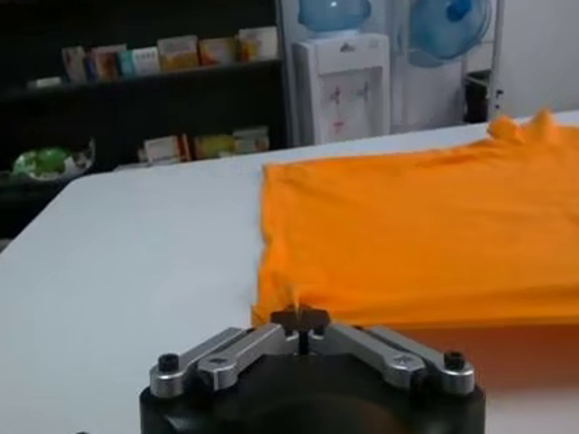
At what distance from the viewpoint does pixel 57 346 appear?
0.310 meters

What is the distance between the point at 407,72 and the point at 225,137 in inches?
32.69

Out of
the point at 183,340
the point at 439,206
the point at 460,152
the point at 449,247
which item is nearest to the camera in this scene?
the point at 183,340

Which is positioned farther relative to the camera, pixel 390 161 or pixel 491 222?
pixel 390 161

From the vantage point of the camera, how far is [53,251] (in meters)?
0.449

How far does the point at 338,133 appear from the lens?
5.350ft

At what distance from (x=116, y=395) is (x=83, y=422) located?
0.076 ft

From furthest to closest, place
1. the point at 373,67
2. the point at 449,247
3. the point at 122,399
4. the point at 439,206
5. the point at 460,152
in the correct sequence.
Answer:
the point at 373,67
the point at 460,152
the point at 439,206
the point at 449,247
the point at 122,399

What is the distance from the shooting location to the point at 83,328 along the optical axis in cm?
32.6

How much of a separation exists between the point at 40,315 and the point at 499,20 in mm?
1688

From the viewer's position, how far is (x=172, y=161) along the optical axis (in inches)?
71.10

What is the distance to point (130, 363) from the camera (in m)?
0.287

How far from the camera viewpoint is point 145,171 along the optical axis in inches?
26.30

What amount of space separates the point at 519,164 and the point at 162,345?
1.488 feet

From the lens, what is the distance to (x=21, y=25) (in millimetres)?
1614

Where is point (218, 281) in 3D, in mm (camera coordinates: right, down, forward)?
(-61, 55, 368)

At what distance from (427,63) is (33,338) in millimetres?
1723

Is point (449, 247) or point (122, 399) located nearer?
point (122, 399)

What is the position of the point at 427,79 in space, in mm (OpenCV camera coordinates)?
(614, -614, 1928)

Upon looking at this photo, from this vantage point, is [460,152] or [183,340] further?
[460,152]

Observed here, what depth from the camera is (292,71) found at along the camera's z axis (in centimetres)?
168.3

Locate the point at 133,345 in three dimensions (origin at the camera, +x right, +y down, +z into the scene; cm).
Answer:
(-11.1, 9.1, 30.3)

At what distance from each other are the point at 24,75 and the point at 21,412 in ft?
6.004
